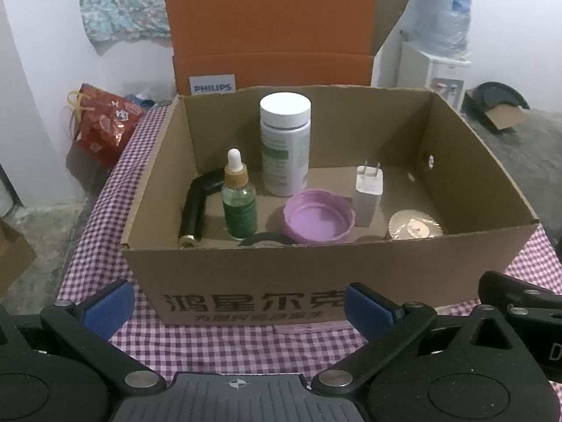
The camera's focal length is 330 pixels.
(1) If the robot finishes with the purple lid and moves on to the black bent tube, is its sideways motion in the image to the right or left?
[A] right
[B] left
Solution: [B] left
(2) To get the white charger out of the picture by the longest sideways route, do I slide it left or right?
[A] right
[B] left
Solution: [B] left
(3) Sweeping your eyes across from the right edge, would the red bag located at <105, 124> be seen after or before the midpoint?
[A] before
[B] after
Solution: [B] after
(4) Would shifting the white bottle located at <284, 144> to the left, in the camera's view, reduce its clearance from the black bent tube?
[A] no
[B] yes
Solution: [B] yes
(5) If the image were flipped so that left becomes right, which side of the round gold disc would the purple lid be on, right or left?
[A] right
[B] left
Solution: [A] right
